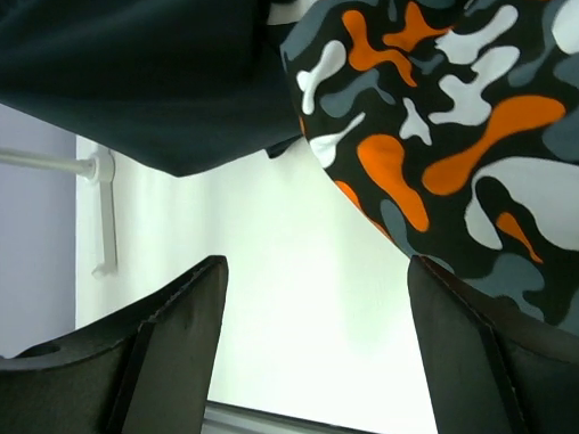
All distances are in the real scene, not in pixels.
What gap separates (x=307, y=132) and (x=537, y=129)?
0.11 metres

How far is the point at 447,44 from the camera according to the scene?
0.757 feet

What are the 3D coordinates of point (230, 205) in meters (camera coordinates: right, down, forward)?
(-0.071, -0.014, 0.555)

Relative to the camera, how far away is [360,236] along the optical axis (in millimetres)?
421

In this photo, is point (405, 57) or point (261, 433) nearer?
point (405, 57)

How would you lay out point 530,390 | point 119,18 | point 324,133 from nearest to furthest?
point 530,390 < point 324,133 < point 119,18

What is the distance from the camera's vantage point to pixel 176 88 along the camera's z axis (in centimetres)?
36.7

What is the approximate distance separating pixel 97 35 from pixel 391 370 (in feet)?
1.18

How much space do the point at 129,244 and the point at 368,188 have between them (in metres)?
0.60

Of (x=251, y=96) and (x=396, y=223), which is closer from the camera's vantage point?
(x=396, y=223)

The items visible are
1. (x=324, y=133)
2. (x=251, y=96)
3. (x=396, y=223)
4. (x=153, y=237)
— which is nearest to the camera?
(x=396, y=223)

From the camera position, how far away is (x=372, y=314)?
40.9cm

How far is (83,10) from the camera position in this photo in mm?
329

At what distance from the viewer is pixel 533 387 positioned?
0.201ft

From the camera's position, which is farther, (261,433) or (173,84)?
(261,433)

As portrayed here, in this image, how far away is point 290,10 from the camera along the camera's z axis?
19.58 inches

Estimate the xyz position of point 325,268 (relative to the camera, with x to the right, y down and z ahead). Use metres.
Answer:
(0.036, 0.051, 0.449)

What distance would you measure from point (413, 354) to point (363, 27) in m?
0.27

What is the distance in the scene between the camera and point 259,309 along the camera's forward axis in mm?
512

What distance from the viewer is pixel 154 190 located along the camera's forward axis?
0.68m

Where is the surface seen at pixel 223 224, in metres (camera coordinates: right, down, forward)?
(-0.081, 0.010, 0.564)

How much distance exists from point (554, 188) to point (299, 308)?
1.155 feet

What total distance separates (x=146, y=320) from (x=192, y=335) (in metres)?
0.02
